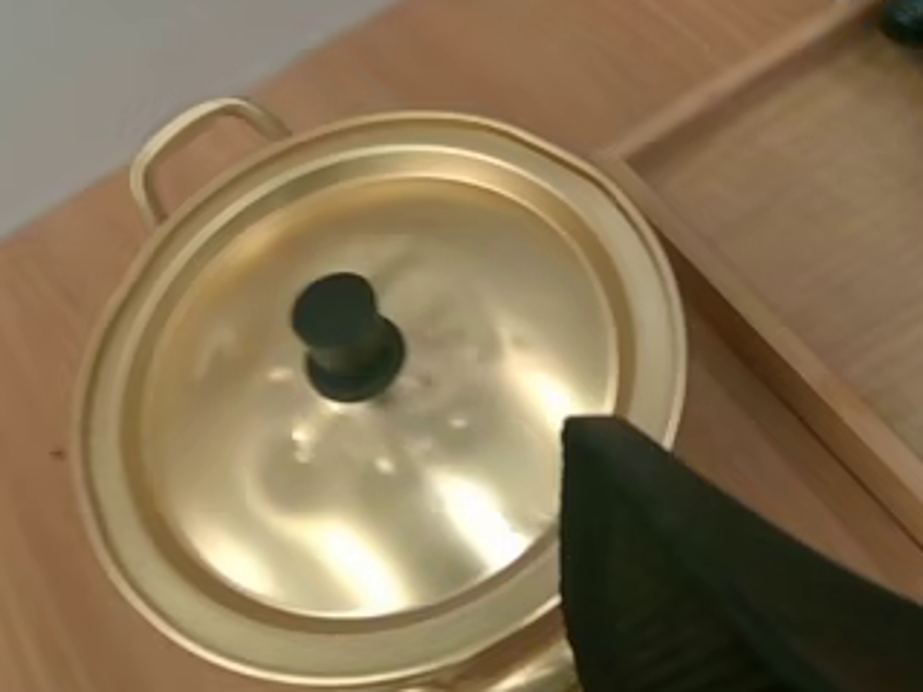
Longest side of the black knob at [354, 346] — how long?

3.2 cm

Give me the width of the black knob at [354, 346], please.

2.1 cm

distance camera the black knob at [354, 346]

27.7 cm

